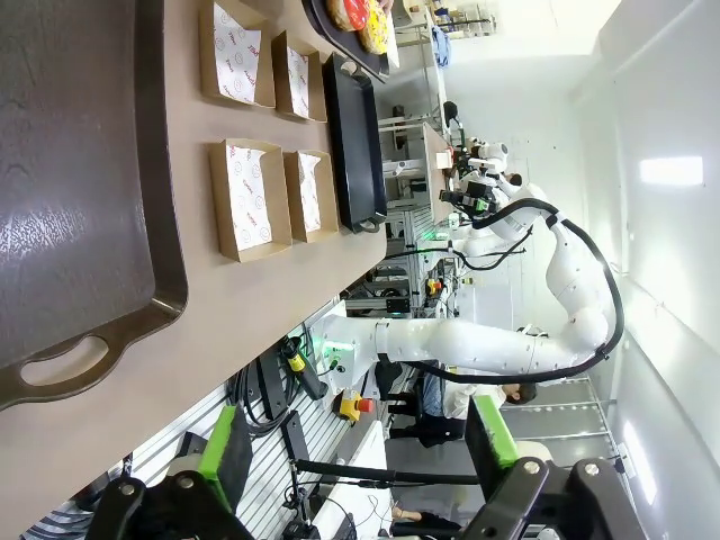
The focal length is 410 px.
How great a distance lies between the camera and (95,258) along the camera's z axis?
0.946 feet

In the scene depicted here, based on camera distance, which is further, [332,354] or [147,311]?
[332,354]

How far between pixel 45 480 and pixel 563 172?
5.31m

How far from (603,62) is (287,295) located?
14.068ft

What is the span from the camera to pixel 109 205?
0.30 m

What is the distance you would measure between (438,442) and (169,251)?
3.40 meters

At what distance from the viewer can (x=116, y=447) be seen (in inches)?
11.49

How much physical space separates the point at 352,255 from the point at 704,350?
2.58 metres

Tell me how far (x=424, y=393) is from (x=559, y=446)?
6.847ft

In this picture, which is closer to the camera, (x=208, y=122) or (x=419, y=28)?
(x=208, y=122)

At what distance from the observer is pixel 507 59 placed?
12.437 ft

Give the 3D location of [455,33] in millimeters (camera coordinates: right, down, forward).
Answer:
(1086, -2766, 3999)

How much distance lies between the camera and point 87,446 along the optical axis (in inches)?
10.28

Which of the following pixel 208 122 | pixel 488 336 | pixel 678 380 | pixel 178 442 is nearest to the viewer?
pixel 208 122

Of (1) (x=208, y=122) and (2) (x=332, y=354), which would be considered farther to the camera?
(2) (x=332, y=354)

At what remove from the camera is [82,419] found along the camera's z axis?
26.3 centimetres

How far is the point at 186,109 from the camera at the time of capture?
39.6 centimetres

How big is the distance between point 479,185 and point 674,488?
9.710ft

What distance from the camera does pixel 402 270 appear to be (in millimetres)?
2681

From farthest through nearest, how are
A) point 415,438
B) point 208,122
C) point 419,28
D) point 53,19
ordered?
1. point 419,28
2. point 415,438
3. point 208,122
4. point 53,19

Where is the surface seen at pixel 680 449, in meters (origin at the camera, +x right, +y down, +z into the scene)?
(2.373, 1.290, 2.140)

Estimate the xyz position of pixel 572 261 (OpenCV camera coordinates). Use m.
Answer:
(0.495, -0.033, 0.863)

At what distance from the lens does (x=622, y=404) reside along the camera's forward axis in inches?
137.58
